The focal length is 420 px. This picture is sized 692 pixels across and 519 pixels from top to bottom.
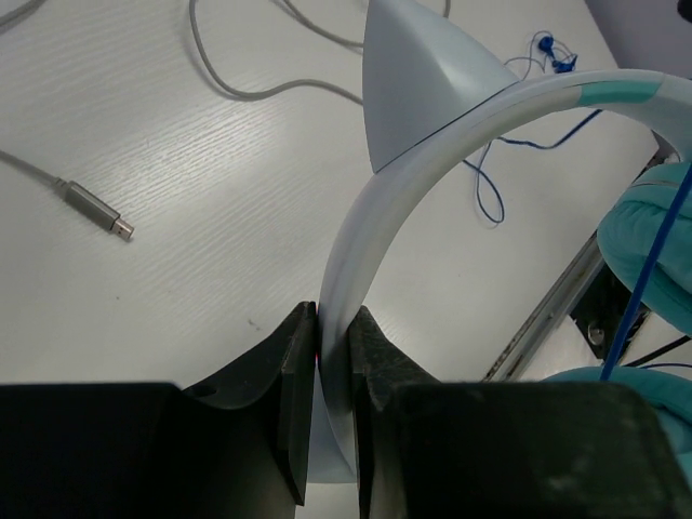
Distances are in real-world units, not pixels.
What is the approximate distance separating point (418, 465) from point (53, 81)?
1.152 feet

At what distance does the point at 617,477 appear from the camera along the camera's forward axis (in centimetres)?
2.9

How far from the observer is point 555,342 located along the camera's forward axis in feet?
1.57

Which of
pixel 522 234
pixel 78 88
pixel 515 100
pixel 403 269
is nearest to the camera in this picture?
pixel 515 100

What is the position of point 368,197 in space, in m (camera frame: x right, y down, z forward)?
(0.005, -0.020, 0.122)

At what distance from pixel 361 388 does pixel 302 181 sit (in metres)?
0.30

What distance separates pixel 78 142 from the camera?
11.14 inches

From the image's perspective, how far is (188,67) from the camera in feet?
1.07

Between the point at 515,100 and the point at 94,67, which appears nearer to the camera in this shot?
the point at 515,100

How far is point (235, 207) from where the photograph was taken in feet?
1.08

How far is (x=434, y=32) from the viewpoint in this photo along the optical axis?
114 millimetres

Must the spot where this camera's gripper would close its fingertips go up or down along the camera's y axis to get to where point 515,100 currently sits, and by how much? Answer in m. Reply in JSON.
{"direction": "up", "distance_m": 0.059}

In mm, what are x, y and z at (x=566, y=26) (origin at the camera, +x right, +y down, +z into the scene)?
(302, -333, 583)

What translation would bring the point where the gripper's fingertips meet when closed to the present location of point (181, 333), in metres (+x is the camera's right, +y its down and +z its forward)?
(-0.113, 0.032, 0.148)

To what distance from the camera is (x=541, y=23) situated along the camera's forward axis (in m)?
0.56

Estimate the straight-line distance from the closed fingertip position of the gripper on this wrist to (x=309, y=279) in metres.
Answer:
0.20

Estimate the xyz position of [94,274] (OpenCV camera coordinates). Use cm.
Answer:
(-16.8, 0.6, 27.7)

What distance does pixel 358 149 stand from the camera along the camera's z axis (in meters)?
0.39

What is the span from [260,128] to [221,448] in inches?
13.08

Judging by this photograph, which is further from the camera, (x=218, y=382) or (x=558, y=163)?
(x=558, y=163)

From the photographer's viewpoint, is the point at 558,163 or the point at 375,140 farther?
the point at 558,163

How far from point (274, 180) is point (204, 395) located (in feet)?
0.96

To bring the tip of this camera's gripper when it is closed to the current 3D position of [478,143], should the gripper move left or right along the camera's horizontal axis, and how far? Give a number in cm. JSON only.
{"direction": "right", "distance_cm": 4.0}

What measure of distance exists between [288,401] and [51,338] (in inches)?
9.86

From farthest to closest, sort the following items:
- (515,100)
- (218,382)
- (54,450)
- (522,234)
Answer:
1. (522,234)
2. (515,100)
3. (218,382)
4. (54,450)

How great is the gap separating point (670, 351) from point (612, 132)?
1.055 feet

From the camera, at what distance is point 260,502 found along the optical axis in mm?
68
